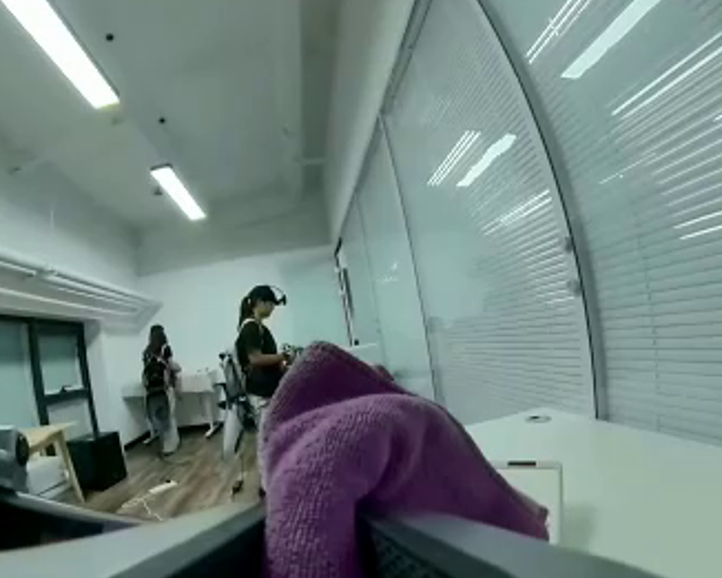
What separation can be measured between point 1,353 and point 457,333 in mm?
3799

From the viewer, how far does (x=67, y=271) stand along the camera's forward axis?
2363mm

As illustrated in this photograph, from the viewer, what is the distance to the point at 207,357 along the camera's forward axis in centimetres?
436.9

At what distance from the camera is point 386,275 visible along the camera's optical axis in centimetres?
247.7

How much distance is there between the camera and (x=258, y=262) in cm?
474.7

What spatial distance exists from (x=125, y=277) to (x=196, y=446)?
2.59 metres

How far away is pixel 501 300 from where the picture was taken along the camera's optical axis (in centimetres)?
112.4

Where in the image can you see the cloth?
(351,463)

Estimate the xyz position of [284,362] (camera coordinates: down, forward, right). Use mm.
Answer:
(490, 2164, -510)

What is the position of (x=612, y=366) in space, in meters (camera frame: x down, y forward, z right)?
(0.163, 0.695, 0.596)

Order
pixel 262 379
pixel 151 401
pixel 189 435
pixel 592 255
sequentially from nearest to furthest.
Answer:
pixel 592 255
pixel 262 379
pixel 151 401
pixel 189 435

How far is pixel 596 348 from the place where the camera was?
735mm

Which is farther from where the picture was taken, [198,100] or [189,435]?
[189,435]

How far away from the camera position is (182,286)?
450.0 cm

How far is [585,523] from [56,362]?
4480 millimetres

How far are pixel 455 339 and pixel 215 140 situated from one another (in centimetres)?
337.0

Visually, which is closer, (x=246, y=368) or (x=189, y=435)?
(x=246, y=368)

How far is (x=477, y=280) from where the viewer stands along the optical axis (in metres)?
1.27
